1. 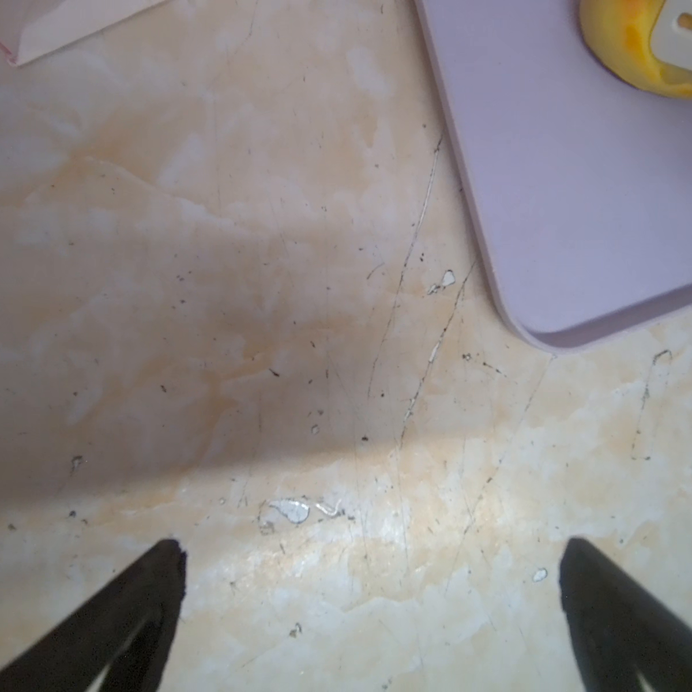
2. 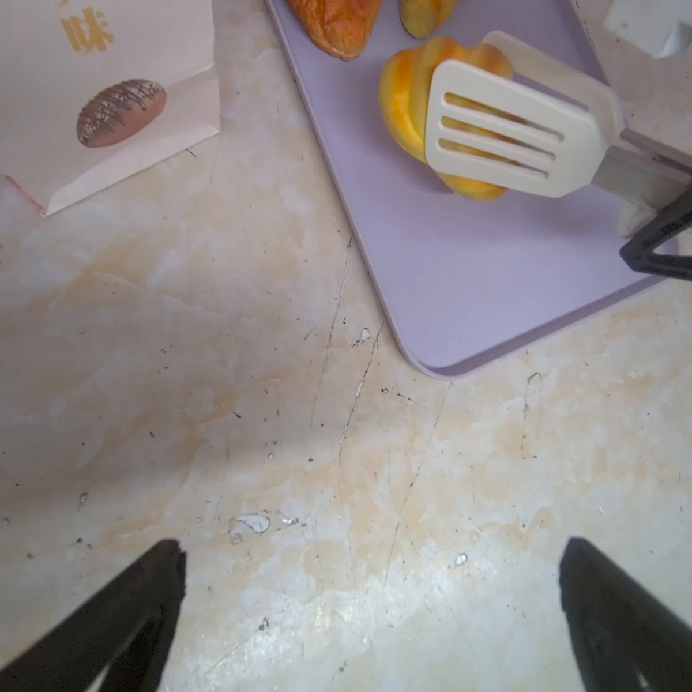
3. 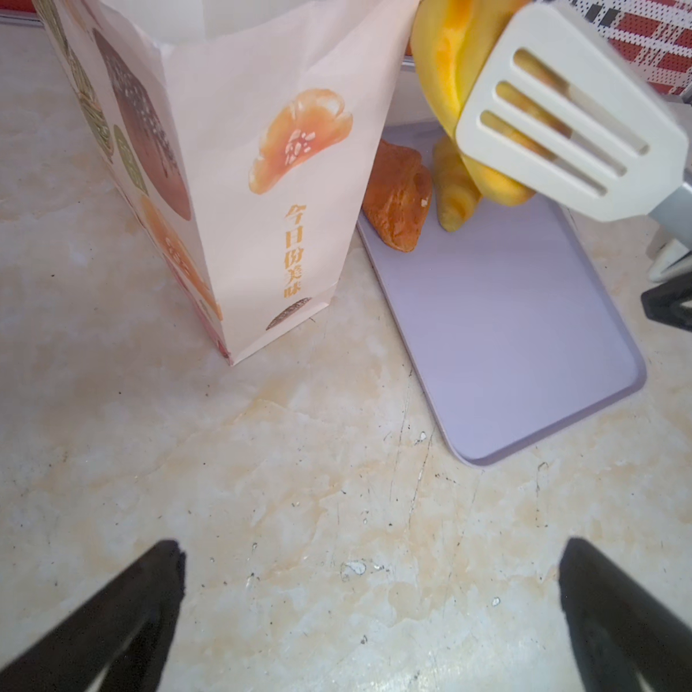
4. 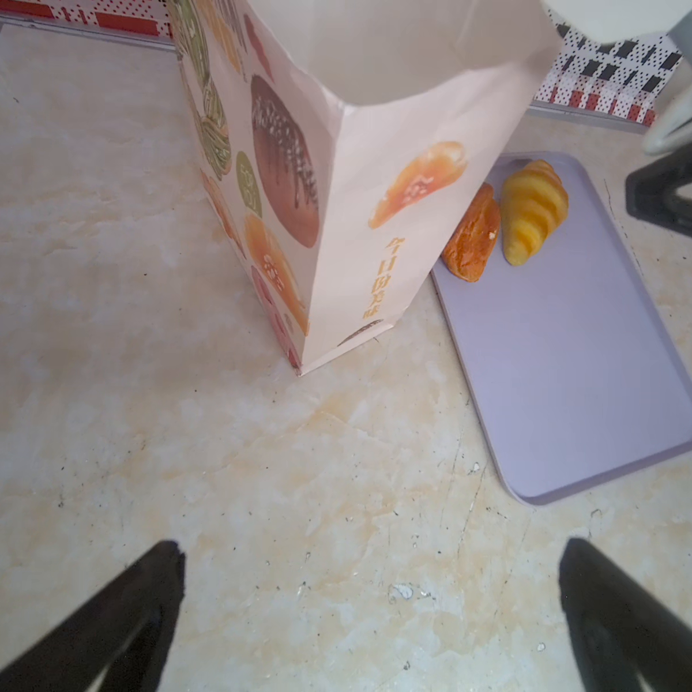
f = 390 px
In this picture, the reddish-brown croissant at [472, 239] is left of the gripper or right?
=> Right
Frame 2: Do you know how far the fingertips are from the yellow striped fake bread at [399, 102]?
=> 0.21 metres
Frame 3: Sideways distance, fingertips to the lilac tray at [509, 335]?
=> 0.16 metres right
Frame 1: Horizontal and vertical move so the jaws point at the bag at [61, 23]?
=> 0.11 metres left, then 0.12 metres up
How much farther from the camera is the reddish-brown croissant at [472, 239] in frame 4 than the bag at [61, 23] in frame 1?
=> 0.28 metres
